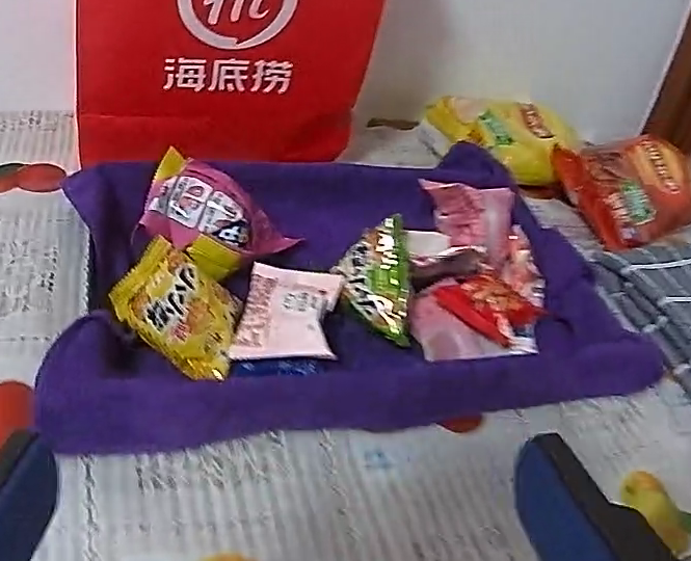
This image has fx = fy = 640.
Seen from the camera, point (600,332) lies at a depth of 16 inches.
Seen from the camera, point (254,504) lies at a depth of 11 inches.
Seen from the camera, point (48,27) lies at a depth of 19 inches.
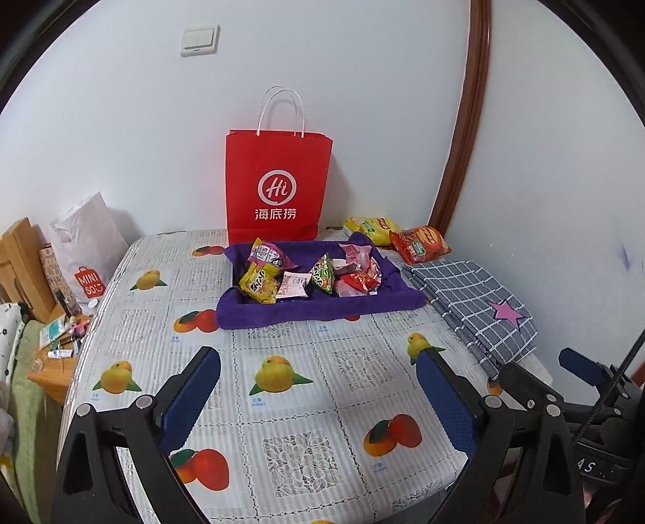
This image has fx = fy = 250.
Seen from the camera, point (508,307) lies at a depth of 19 inches.
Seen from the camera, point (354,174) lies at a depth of 26 inches.
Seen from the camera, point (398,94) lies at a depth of 21 inches.
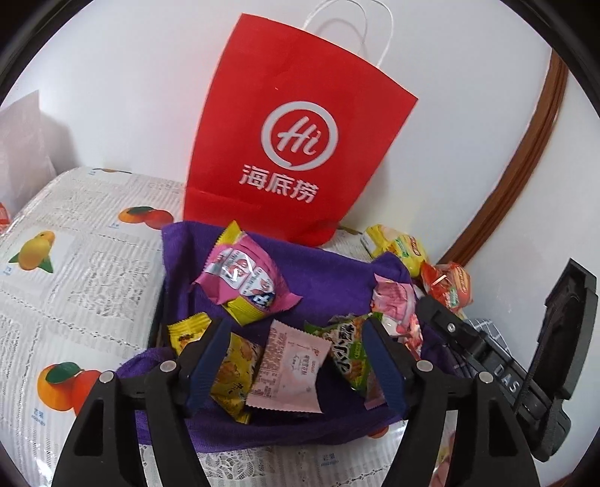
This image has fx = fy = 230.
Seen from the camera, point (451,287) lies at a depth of 15 inches.
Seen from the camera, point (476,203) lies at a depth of 19 inches.
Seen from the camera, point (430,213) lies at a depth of 19 inches.
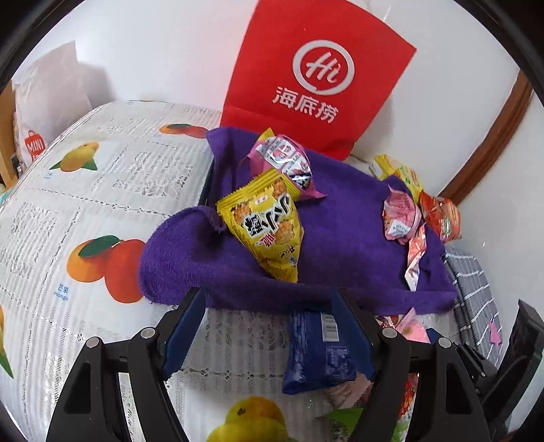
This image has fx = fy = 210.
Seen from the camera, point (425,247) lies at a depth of 9 inches.
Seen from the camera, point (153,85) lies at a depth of 11 inches.
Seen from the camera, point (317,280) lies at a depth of 7 inches.
